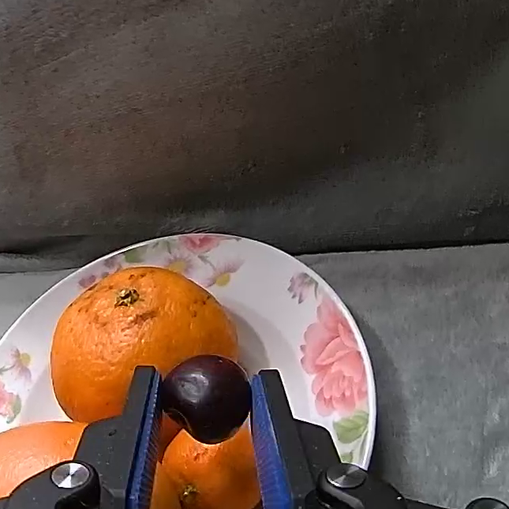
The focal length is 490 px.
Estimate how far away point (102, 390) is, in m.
0.16
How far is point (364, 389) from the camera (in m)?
0.15
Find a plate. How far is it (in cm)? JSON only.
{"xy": [323, 297], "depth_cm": 18.2}
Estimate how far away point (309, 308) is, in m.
0.19
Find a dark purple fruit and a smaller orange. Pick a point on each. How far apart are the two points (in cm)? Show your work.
Dark purple fruit: at (206, 398), depth ~ 11.8 cm
Smaller orange: at (210, 476), depth ~ 14.5 cm
Gap across the image ~ 3.5 cm
Depth gap = 14.5 - 11.8 = 2.7 cm
Straight-line distance = sqrt(gap across the image**2 + depth gap**2) = sqrt(3.5**2 + 2.7**2) = 4.4 cm
